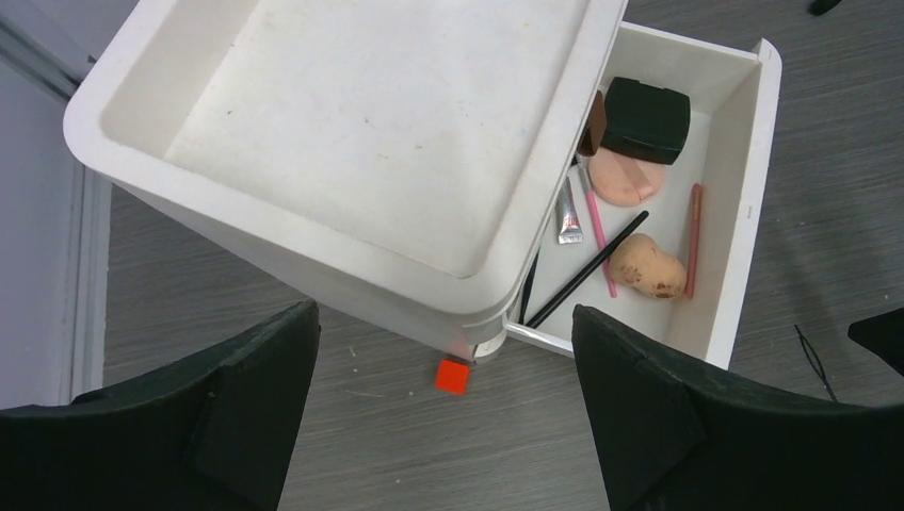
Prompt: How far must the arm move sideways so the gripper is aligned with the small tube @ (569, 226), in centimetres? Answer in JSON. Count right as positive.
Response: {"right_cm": 9.3}

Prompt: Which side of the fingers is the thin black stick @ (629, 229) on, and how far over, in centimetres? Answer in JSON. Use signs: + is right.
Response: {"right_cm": 13.5}

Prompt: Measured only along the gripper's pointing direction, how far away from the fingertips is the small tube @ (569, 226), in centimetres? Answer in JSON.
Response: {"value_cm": 16.3}

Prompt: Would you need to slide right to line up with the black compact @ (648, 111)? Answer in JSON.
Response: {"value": true}

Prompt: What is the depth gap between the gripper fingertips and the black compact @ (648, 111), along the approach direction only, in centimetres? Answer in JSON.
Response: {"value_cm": 23.2}

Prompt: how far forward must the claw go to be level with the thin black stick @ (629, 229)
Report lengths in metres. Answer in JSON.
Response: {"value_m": 0.155}

